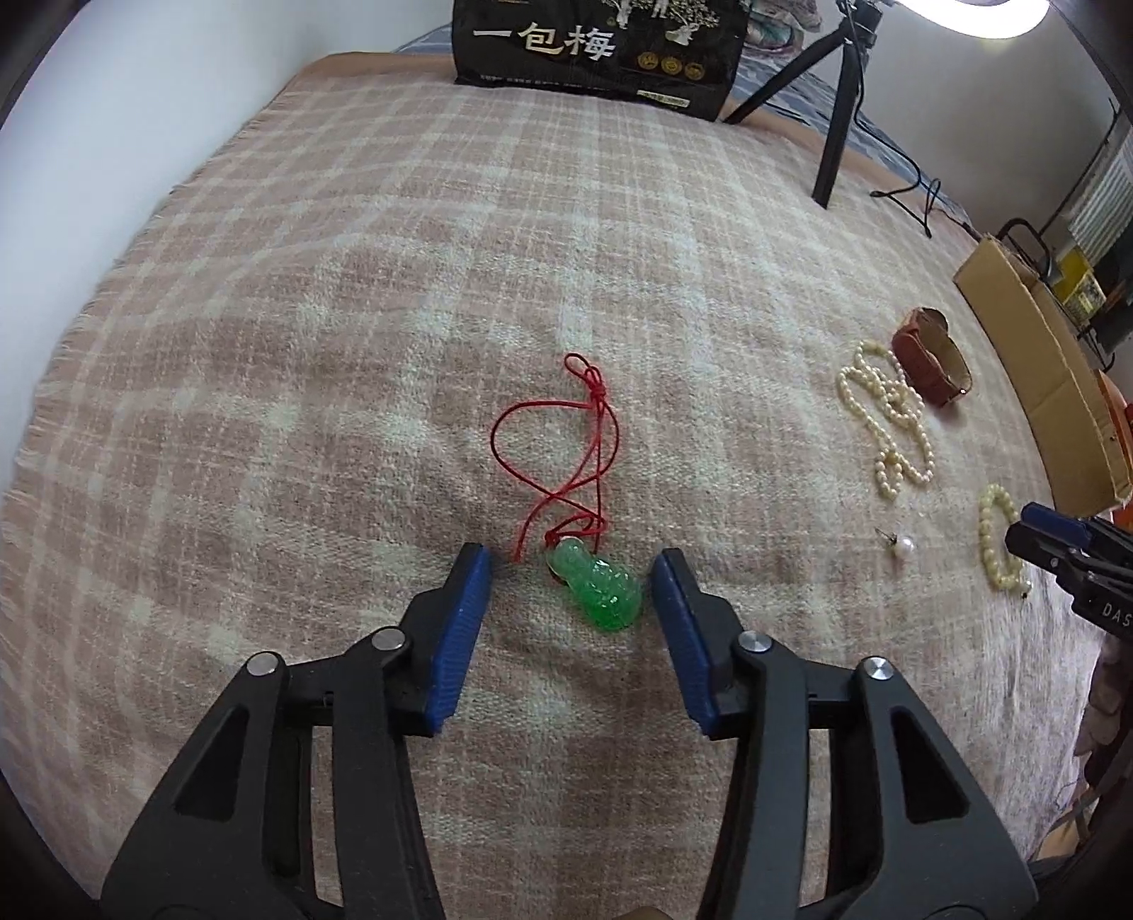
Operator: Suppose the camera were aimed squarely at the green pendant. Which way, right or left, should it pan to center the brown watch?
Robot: right
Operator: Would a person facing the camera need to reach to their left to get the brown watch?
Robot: yes
